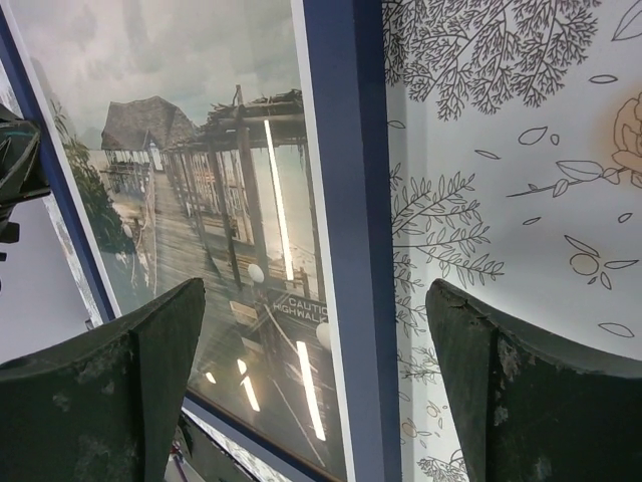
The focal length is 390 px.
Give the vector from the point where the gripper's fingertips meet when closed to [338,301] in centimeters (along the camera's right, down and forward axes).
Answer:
(1.1, 1.1, 4.0)

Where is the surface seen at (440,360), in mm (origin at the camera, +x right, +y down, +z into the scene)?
(42, 41, 135)

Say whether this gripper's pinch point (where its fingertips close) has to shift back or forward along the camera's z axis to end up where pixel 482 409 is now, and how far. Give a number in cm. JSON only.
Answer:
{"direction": "back", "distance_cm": 4.9}

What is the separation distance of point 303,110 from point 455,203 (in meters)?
0.07

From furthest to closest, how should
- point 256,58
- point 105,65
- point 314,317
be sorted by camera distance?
point 105,65, point 314,317, point 256,58

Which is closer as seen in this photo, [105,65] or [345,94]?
[345,94]

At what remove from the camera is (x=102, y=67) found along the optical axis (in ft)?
0.89

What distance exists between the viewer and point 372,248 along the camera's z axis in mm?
166

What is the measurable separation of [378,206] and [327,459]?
186 millimetres

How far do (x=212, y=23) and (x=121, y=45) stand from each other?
0.10 m

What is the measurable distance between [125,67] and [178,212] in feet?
0.32

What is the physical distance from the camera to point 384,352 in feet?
0.62

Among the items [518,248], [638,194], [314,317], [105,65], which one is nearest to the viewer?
[638,194]

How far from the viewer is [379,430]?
0.672ft

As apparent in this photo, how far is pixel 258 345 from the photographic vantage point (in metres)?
0.26

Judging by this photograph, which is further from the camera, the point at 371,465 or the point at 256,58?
the point at 371,465

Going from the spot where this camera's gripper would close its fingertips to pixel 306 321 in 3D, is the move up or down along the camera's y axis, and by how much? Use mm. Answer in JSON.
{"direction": "down", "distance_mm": 27}

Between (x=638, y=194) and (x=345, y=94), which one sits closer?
(x=638, y=194)

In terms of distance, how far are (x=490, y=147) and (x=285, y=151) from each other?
91mm

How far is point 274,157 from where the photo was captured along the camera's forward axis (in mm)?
190

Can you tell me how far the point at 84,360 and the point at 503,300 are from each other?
13.6 cm

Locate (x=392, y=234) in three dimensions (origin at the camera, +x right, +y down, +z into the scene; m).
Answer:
(0.032, -0.004, 0.173)

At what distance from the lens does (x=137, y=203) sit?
12.14 inches

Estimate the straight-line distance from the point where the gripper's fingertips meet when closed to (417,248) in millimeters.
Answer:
50

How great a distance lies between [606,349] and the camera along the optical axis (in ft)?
0.42

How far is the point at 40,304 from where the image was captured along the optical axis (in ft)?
2.42

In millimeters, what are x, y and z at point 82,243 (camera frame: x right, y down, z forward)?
(-251, 1, 413)
